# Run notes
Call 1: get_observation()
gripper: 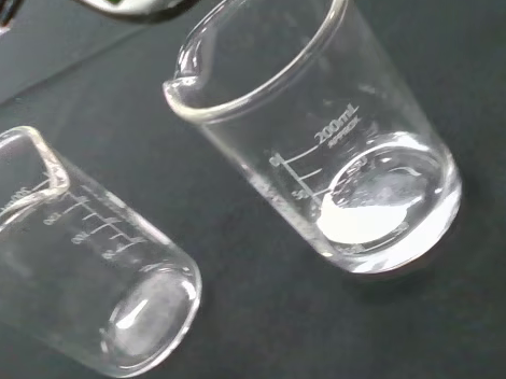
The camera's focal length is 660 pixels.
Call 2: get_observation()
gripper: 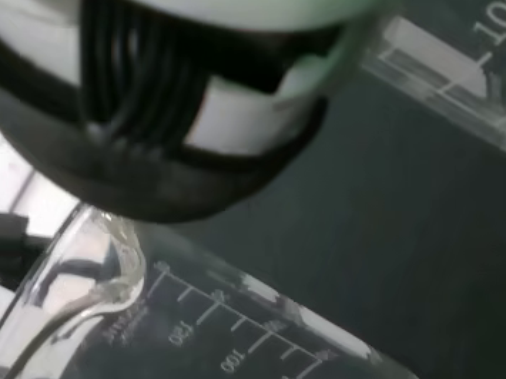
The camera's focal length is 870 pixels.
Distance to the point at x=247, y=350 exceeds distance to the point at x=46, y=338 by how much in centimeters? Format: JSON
{"estimate_cm": 2.8}

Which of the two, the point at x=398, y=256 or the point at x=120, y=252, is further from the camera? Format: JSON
{"estimate": "point at x=398, y=256"}

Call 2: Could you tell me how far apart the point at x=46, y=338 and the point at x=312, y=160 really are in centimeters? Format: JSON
{"estimate_cm": 23.6}

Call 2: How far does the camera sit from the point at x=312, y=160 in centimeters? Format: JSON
{"estimate_cm": 38.6}

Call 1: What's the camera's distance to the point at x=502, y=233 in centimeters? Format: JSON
{"estimate_cm": 22.1}

